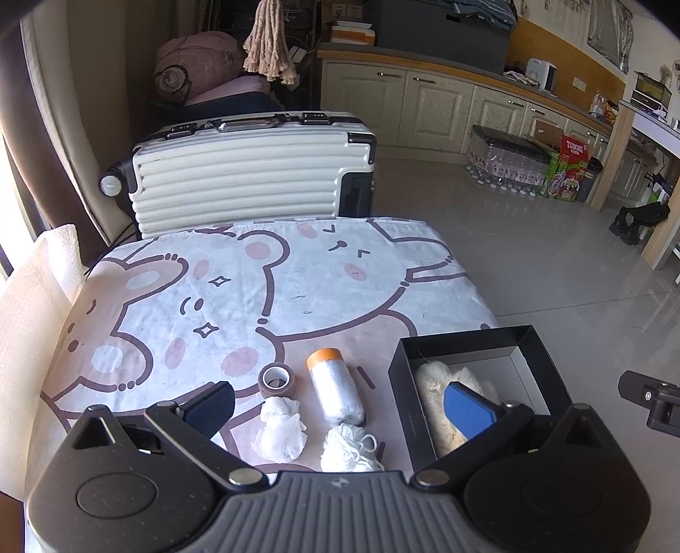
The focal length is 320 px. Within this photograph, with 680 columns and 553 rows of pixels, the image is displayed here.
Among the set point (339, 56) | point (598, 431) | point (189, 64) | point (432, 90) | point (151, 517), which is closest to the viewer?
point (151, 517)

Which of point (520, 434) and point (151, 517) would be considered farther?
point (520, 434)

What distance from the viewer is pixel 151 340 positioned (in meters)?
0.402

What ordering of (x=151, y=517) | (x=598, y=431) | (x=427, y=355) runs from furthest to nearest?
(x=427, y=355), (x=598, y=431), (x=151, y=517)

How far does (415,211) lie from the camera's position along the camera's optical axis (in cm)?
104.5

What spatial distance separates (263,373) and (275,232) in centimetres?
31.5

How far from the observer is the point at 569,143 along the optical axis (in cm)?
112.2

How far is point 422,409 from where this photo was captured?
0.935 feet

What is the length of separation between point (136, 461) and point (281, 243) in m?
0.529

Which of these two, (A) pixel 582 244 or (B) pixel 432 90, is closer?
(A) pixel 582 244

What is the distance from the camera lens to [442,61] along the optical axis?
40.35 inches

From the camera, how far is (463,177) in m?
1.328

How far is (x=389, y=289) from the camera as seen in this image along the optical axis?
498 mm

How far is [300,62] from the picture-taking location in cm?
91.5

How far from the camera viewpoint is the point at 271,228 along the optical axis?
58.3cm

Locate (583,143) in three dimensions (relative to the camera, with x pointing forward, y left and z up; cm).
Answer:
(114.2, -132.2, 90.1)

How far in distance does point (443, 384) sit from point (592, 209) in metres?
1.915

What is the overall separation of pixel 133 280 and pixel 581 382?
3.261 ft

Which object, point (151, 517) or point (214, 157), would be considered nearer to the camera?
point (151, 517)

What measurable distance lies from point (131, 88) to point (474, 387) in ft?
3.201

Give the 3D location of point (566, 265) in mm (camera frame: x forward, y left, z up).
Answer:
(921, -821, 164)

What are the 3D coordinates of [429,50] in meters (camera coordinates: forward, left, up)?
(1.106, -0.441, 1.265)

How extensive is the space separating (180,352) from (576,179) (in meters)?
1.913
